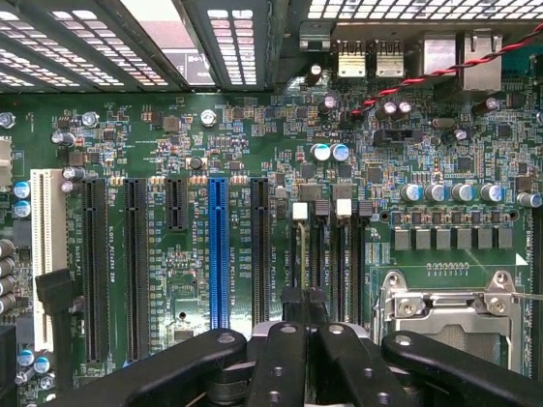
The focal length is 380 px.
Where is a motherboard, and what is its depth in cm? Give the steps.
Position in the image: (184, 206)
Edge pixels: (12, 250), (531, 218)
Size in pixels = sqrt((531 - 12)^2 + (250 - 218)^2) = 520 px
True size: about 26.4 cm
Distance from the camera = focal length * true size / size in pixels = 380 * 26.4 / 520 = 19.3 cm
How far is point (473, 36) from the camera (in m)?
0.162
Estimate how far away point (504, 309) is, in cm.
18.9
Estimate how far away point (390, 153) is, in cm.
19.2
